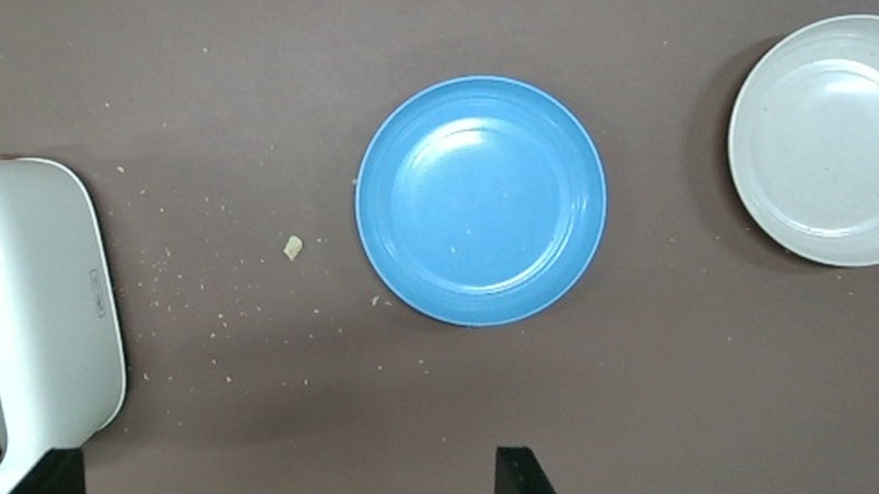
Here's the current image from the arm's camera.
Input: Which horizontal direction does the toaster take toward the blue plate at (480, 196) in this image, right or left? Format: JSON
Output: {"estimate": "right"}
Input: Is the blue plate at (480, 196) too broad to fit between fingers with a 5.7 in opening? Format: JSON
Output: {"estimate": true}
